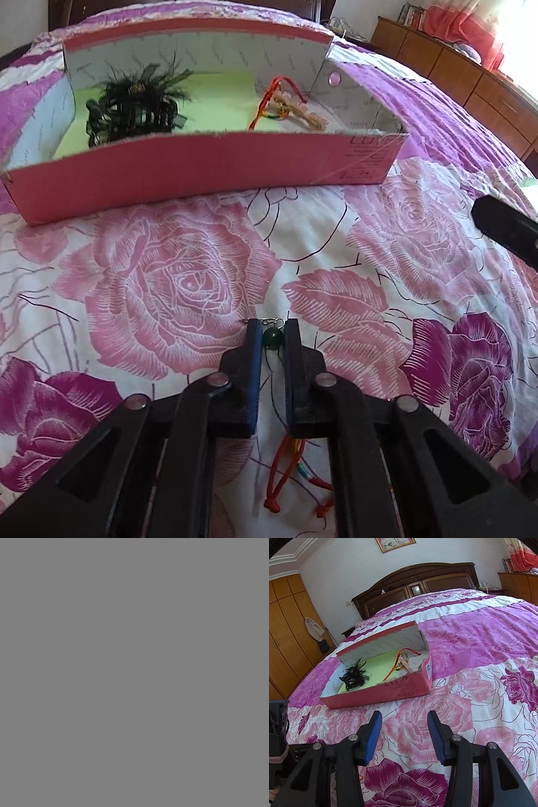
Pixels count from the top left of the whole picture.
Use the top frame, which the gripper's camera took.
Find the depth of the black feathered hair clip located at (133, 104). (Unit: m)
0.144 m
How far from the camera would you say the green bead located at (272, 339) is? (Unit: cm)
11.3 cm
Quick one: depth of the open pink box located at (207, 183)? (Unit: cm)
14.5 cm
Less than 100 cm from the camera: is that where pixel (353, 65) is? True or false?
true
